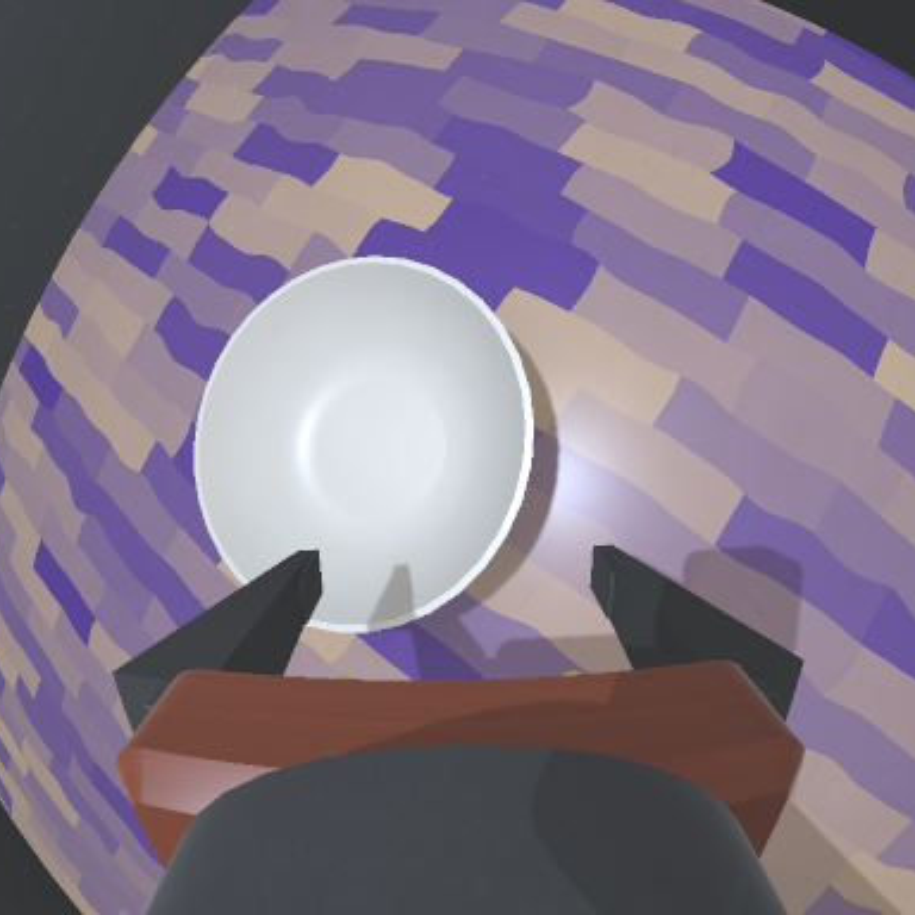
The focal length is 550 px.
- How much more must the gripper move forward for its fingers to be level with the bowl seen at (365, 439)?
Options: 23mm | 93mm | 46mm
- 93mm
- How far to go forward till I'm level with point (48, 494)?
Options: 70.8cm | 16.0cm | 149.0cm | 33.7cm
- 16.0cm
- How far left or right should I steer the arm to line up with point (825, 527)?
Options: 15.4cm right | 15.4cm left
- 15.4cm right
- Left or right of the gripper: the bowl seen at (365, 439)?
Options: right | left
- left
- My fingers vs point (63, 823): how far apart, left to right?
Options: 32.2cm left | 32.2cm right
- 32.2cm left
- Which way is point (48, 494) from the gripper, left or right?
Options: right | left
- left
